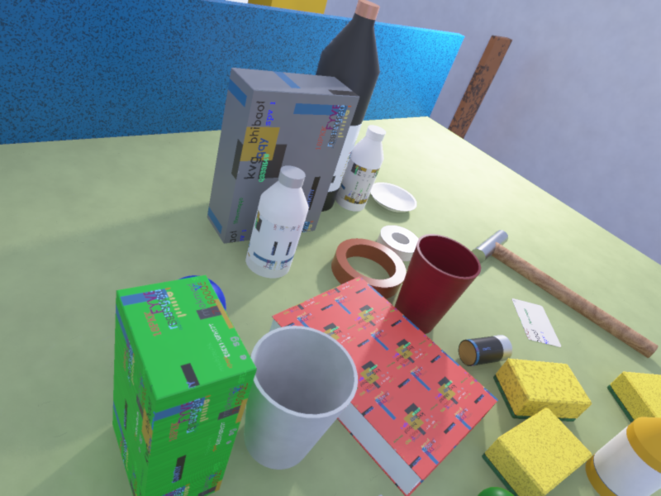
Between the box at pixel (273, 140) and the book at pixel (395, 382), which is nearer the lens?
The book.
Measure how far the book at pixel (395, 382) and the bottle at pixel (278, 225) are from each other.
About 22.5 cm.
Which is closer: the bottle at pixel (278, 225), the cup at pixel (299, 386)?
The cup.
